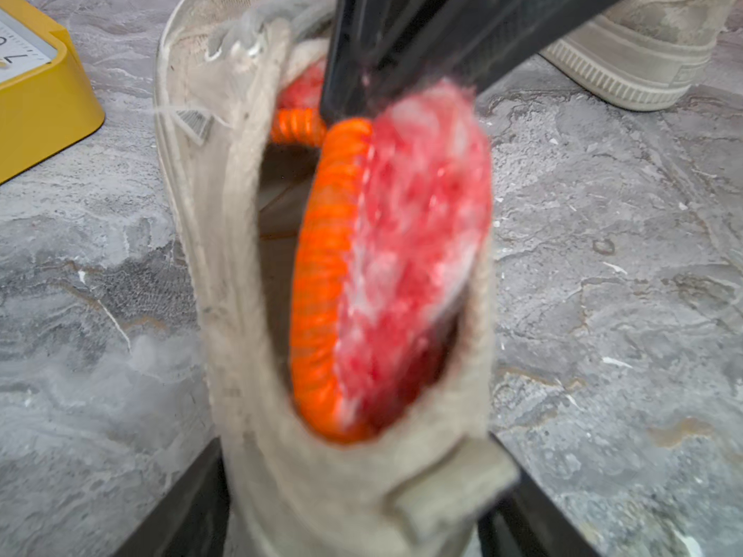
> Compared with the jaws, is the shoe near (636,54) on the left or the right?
Right, as far as I can tell.
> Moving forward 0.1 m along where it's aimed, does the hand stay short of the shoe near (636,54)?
Yes.
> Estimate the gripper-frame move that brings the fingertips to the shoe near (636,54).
Shift 0.205 m to the right, 0.089 m up and 0.222 m forward.
